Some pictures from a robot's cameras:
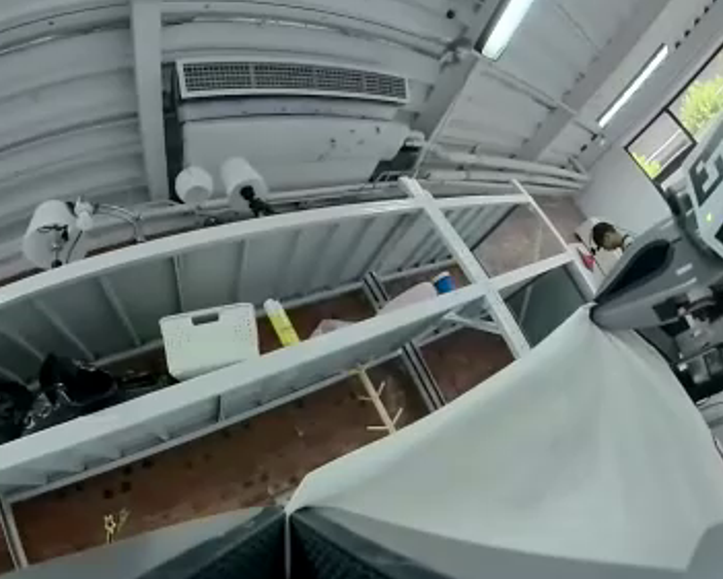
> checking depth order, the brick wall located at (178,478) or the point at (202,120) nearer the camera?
The brick wall located at (178,478).
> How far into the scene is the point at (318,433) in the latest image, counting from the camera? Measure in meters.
1.25 m.
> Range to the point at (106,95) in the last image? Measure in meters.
1.04 m.
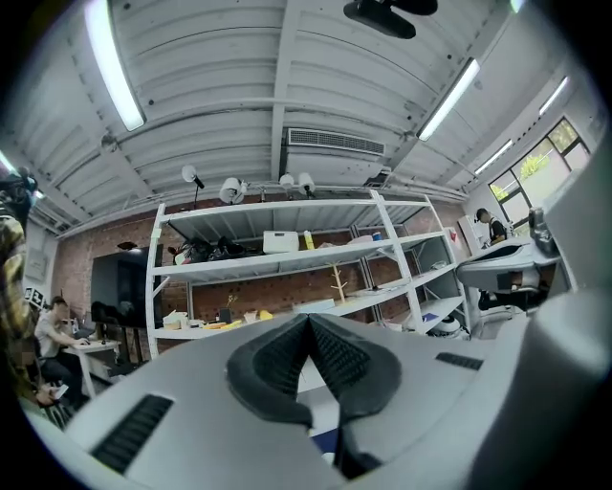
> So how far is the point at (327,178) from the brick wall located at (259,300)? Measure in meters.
1.71 m.
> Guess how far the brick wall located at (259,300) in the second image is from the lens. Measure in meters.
1.37 m.
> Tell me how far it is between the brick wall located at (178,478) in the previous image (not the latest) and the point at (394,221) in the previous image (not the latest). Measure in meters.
1.37 m.
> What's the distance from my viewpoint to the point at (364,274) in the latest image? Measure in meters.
1.63 m.
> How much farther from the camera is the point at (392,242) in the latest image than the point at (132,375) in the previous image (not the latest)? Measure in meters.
0.56 m.
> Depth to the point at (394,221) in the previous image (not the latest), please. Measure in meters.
1.36 m.
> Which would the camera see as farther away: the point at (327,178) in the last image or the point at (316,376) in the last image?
The point at (327,178) in the last image.
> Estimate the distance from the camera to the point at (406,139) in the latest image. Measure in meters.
1.23 m.
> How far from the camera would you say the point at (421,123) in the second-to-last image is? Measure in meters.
2.35 m.
